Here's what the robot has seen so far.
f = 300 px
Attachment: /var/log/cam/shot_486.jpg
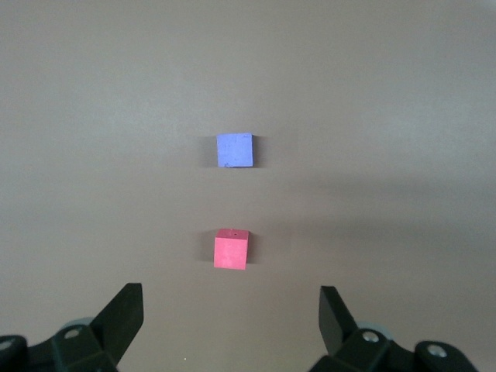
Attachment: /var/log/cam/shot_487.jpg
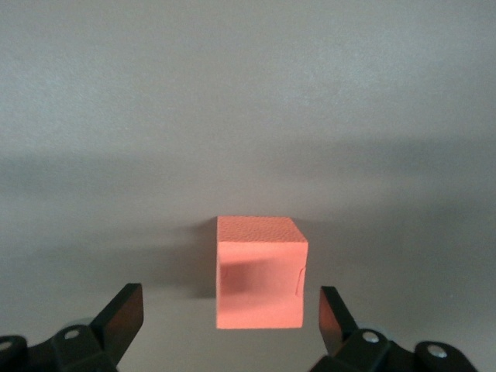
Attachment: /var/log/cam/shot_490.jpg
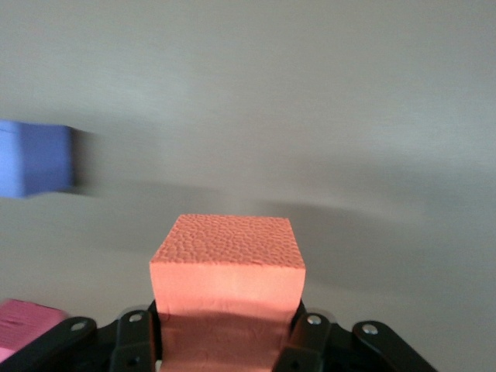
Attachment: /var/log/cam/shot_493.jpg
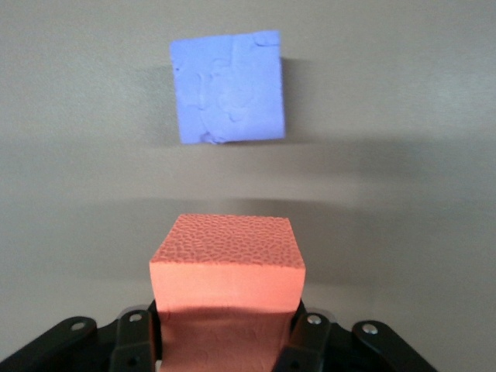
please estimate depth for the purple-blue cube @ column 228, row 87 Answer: roughly 0.169m
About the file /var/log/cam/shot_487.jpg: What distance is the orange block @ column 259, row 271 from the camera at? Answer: roughly 0.189m
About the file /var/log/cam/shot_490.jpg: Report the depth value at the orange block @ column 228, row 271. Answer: roughly 0.113m
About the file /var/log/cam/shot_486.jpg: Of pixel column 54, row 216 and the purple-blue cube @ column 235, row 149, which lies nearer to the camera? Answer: the purple-blue cube @ column 235, row 149
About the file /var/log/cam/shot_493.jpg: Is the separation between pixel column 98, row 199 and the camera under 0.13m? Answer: no
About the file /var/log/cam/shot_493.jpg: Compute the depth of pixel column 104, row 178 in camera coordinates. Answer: roughly 0.244m
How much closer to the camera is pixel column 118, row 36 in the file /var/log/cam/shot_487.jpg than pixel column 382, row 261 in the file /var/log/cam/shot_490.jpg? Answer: 0.065m
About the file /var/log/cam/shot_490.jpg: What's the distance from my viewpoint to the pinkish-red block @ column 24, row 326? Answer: roughly 0.282m
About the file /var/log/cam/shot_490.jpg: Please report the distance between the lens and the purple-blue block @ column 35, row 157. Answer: roughly 0.245m
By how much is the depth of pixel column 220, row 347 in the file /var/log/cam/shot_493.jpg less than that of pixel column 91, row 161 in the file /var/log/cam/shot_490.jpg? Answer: 0.150m
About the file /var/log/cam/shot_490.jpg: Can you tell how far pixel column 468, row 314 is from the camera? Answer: roughly 0.276m
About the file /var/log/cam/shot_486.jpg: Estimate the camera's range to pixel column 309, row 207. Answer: roughly 0.599m
